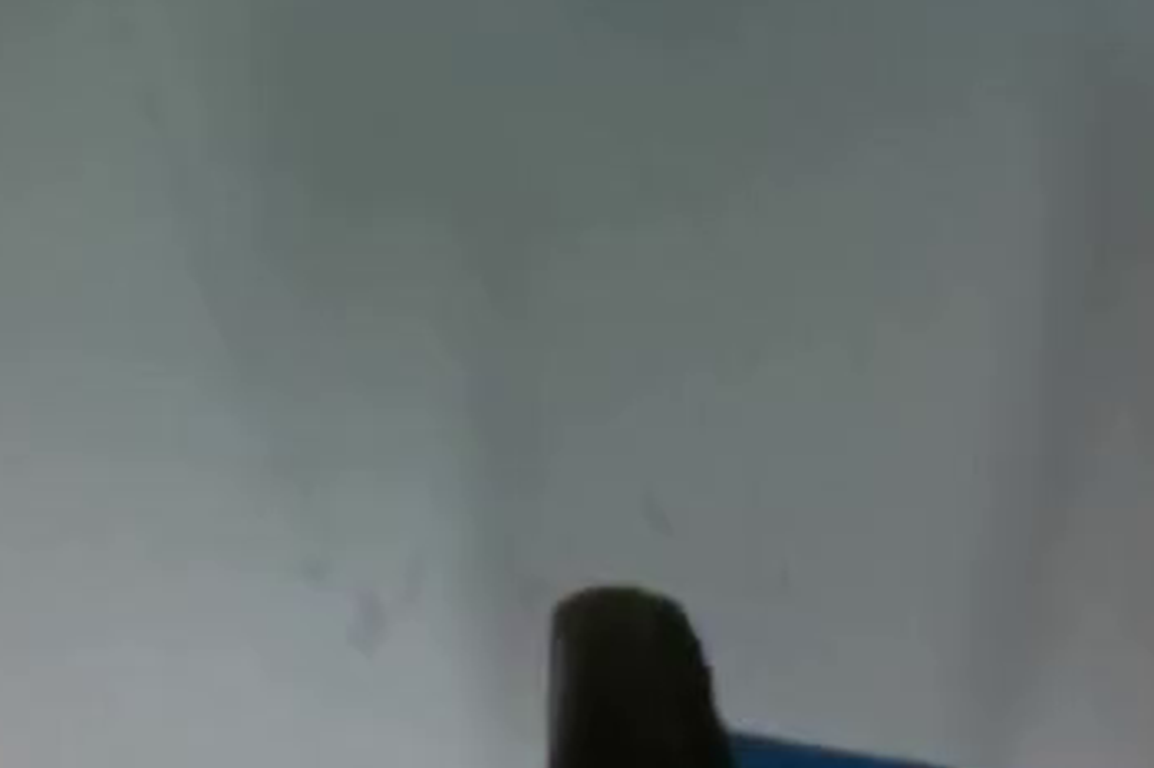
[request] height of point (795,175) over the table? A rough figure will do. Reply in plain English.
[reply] Its height is 0 mm.
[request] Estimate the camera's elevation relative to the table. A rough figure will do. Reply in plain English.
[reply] The camera is at 201 mm.
